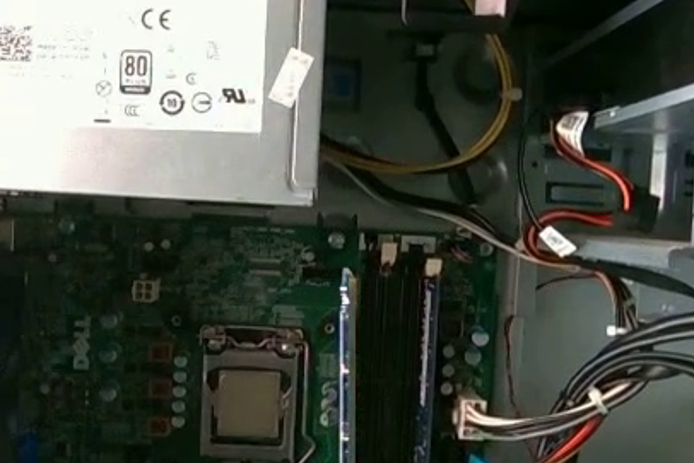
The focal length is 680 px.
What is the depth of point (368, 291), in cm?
32.5
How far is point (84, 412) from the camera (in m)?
0.335
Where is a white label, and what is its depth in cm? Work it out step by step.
Pixel: (296, 67)
Endpoints: (279, 103), (302, 52)
Apparent span = sqrt((302 - 279)^2 + (103 - 52)^2) = 56 px
Physical span: about 1.5 cm
Distance from the camera = focal length * physical span / apparent span = 680 * 1.5 / 56 = 18.2 cm
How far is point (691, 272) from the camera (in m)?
0.277
